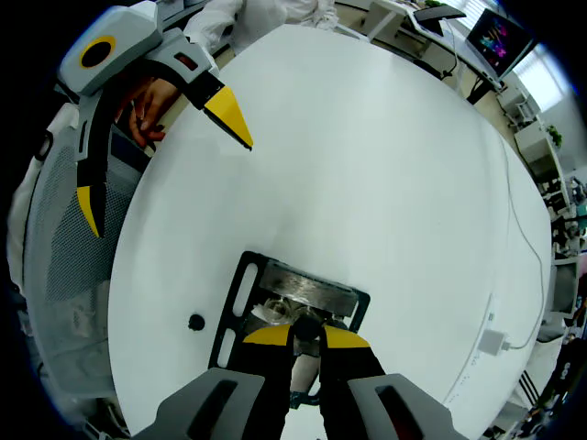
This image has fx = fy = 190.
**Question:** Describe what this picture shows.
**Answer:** A robot gripper reaches over a black slotted frame with metal parts on a white table, with another robot gripper at the upper left and an office-like room in the background.

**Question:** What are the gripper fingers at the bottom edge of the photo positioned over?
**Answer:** A black slotted frame with metal parts

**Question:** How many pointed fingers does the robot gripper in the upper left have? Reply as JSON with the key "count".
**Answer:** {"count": 2}

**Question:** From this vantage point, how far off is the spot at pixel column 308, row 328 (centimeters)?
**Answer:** Its depth is about 11.8 cm.

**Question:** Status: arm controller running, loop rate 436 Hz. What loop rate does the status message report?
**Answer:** The reported loop rate is 436 Hz.

